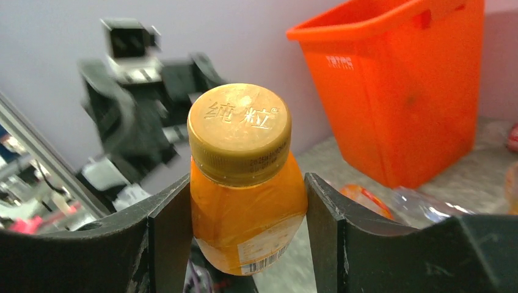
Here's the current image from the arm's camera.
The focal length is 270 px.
Question: How much jaw opening does the bottle at (248,198) require in mm? Return JSON.
Answer: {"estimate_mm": 50}

Question: What's the distance from my viewpoint to the bottle at (248,198) in mm? Return JSON.
Answer: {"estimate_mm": 108}

